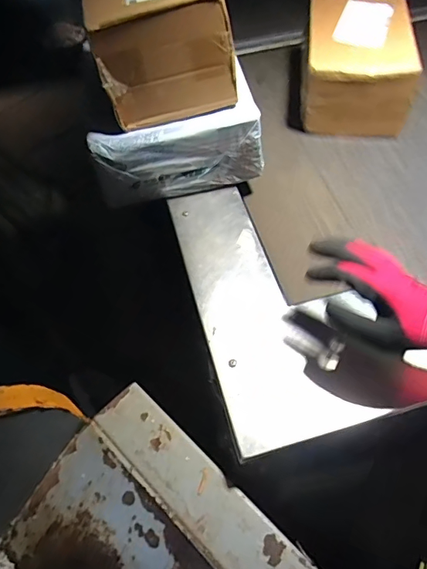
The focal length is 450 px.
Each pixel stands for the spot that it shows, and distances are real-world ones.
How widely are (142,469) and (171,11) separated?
1.642ft

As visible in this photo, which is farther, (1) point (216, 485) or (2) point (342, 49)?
(2) point (342, 49)

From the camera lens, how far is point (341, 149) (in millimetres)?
752

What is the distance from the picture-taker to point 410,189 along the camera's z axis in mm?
695

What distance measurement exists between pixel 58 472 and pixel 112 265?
1034mm

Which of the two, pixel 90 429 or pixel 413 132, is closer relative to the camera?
pixel 90 429

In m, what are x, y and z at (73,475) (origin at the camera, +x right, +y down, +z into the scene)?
(-0.160, 0.219, 0.533)

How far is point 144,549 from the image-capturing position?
482 millimetres

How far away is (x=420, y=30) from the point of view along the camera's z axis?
0.900m

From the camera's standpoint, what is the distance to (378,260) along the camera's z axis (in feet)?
1.487

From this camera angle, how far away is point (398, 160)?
0.732 meters

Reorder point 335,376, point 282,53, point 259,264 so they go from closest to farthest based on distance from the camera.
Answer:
point 335,376
point 259,264
point 282,53

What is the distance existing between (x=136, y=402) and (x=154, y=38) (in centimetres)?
42.4

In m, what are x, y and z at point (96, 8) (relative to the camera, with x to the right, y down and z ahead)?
(-0.130, -0.309, 0.503)

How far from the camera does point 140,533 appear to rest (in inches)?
19.19

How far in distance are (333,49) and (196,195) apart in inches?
13.40

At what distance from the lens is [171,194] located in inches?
26.12

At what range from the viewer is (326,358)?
1.732 feet

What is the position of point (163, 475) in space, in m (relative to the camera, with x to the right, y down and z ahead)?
(-0.054, 0.208, 0.503)

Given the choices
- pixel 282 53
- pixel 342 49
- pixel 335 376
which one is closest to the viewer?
pixel 335 376

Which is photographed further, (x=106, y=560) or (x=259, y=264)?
(x=259, y=264)

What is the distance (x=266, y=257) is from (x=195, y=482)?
29.2 centimetres

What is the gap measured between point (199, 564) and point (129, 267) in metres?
1.164
